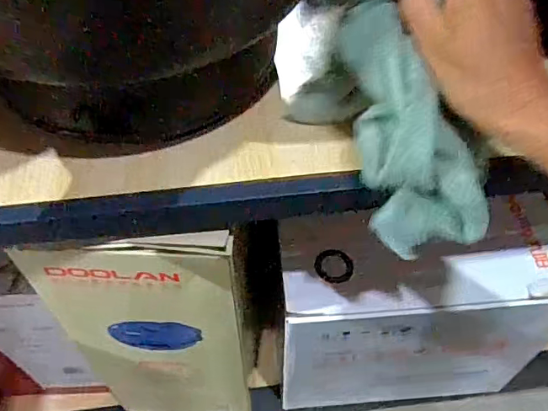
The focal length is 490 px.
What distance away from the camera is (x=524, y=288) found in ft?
1.709

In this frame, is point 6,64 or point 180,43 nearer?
point 6,64

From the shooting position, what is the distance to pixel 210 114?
0.409 metres

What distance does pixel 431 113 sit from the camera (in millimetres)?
320

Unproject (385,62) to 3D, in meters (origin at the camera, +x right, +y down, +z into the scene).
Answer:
(0.075, -0.097, 0.332)

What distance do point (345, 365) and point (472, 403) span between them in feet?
1.176

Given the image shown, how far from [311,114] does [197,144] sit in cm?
9.8

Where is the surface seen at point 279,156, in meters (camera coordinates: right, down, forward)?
(0.005, -0.040, 0.395)

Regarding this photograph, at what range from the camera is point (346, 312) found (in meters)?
0.509

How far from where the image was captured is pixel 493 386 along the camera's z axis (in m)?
0.673

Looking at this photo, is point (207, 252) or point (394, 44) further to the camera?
point (207, 252)

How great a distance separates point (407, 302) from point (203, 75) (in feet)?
1.020

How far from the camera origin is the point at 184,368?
0.609 m

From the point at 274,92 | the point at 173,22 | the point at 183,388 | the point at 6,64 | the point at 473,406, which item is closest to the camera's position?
the point at 6,64

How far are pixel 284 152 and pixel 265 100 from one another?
6.3cm

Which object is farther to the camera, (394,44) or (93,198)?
(93,198)

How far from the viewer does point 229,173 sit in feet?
1.261

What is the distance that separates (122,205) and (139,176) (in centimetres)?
2.7

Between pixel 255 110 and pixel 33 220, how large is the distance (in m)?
0.200

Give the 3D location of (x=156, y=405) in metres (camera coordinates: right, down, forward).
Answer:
(-0.165, 0.281, 0.686)

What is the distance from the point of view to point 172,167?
1.274 feet

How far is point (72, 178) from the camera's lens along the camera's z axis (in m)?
0.378

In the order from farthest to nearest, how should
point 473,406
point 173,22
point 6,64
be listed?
point 473,406 > point 173,22 > point 6,64
